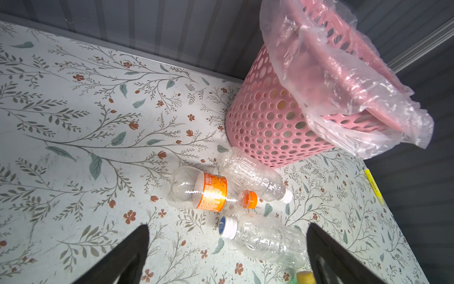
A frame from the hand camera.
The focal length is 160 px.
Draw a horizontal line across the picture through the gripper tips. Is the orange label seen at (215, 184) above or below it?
The orange label seen at (215, 184) appears above the gripper tips in the picture.
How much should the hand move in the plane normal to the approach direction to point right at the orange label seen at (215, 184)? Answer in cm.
Shift 1.7 cm left and 8.6 cm down.
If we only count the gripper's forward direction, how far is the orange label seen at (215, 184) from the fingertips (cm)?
Roughly 14.1 cm.
